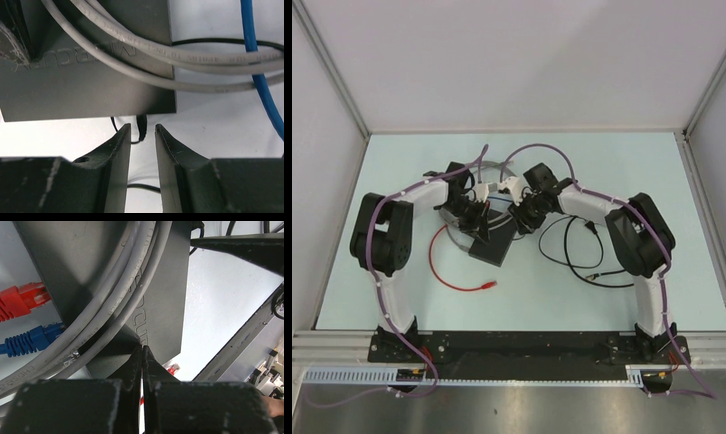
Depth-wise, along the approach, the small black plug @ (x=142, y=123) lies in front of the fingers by 0.006 metres.
